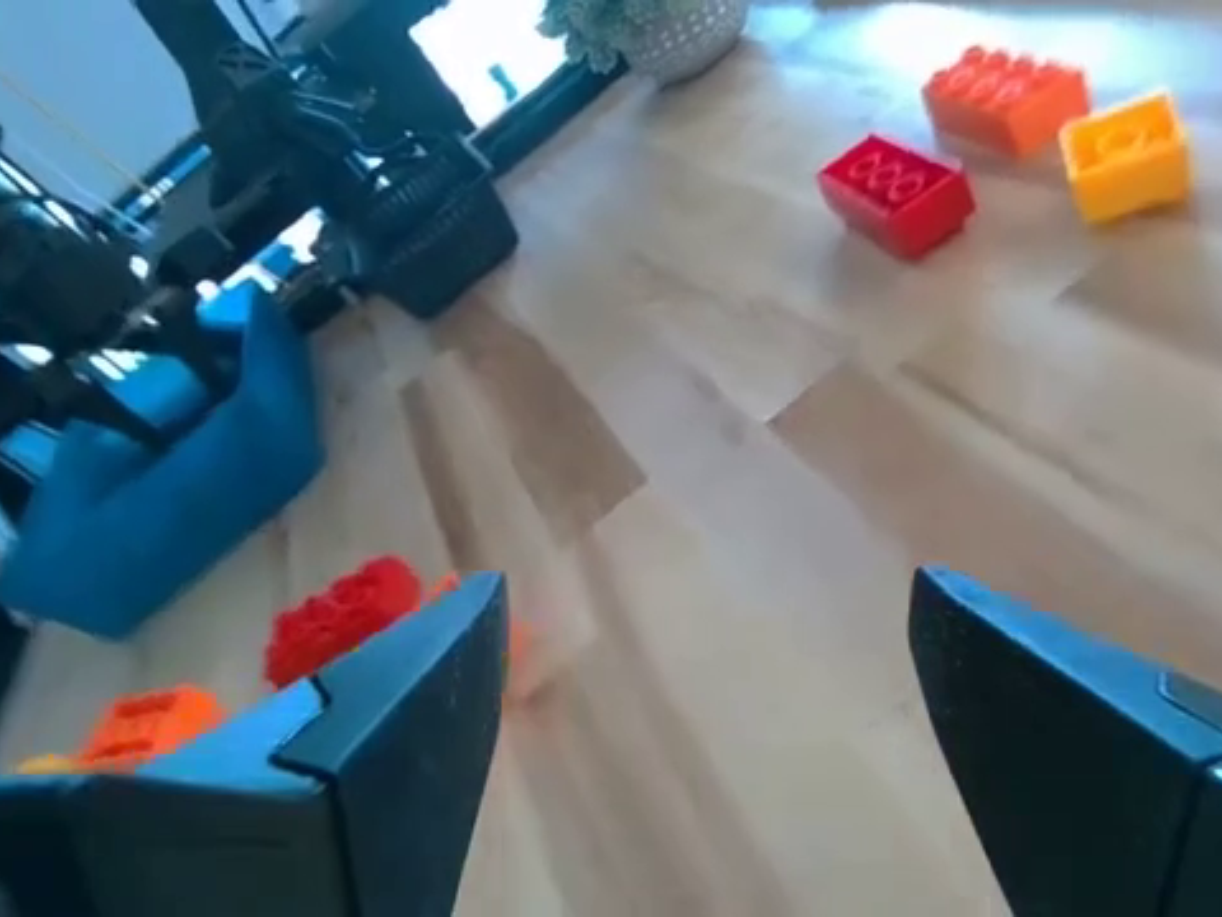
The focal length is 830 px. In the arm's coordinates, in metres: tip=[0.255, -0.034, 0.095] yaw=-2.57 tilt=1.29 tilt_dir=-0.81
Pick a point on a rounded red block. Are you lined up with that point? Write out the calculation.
Rounded red block: at (905, 199)
Spot straight below the gripper: (981, 894)
Gap right in the image ≈ 0.054 m (measured in the arm's xy plane; from this camera angle, the point appears left of the landing spot)
Gap up in the image ≈ 0.226 m
Image right, in the arm's axes = (cos(yaw), sin(yaw)) = (cos(-2.57), sin(-2.57)) = (-0.841, -0.541)
Image up, in the arm's axes = (-sin(yaw), cos(yaw)) = (0.541, -0.841)
Move = gap right × image right + gap up × image up = 0.054 × (-0.841, -0.541) + 0.226 × (0.541, -0.841) = (0.077, -0.219) m
New position = tip + move = (0.255, -0.034) + (0.077, -0.219) = (0.332, -0.253) m
Length of the move = √(0.077² + (-0.219)²) = 0.232 m
Lined up (within 0.02 m)? 0.232 ≥ 0.02, so no
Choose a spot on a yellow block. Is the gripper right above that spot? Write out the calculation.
Yellow block: at (1123, 143)
Spot straight below the gripper: (981, 894)
Gap right in the image ≈ 0.118 m
Gap up in the image ≈ 0.195 m
Image right, in the arm's axes = (cos(yaw), sin(yaw)) = (cos(-2.57), sin(-2.57)) = (-0.841, -0.541)
Image up, in the arm's axes = (-sin(yaw), cos(yaw)) = (0.541, -0.841)
Move = gap right × image right + gap up × image up = 0.118 × (-0.841, -0.541) + 0.195 × (0.541, -0.841) = (0.006, -0.228) m
New position = tip + move = (0.255, -0.034) + (0.006, -0.228) = (0.261, -0.262) m
Length of the move = √(0.006² + (-0.228)²) = 0.228 m
Lined up (within 0.02 m)? 0.228 ≥ 0.02, so no
